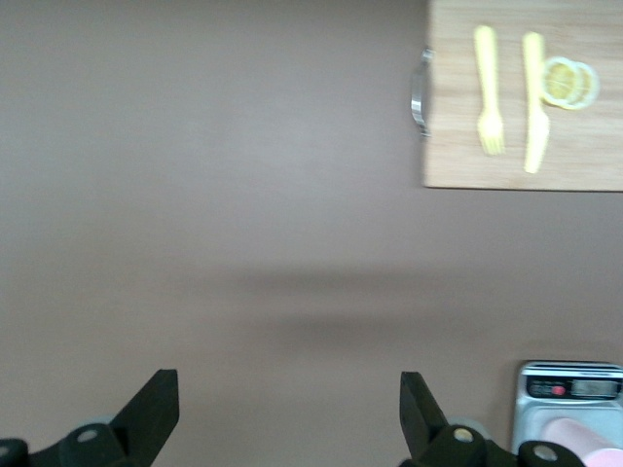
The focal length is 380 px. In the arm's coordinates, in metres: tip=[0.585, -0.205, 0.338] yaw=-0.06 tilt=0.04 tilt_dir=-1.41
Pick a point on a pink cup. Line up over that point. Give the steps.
Pink cup: at (596, 451)
Where the gripper would land: (305, 251)
Offset right in the picture ≈ 0.321 m
Offset up in the picture ≈ -0.213 m
Picture right, in the arm's axes = (cos(yaw), sin(yaw)) = (cos(-0.06), sin(-0.06)) = (0.998, -0.060)
Picture up, in the arm's axes = (-sin(yaw), cos(yaw)) = (0.060, 0.998)
Move = offset right · picture right + offset up · picture up = 0.321 · (0.998, -0.060) + (-0.213) · (0.060, 0.998) = (0.308, -0.232) m
Goal = tip + move = (0.585, -0.205) + (0.308, -0.232) = (0.893, -0.437) m
Length of the move = √(0.308² + (-0.232)²) = 0.386 m
Lined up to begin with (within 0.02 m)? 0.386 ≥ 0.02, so no
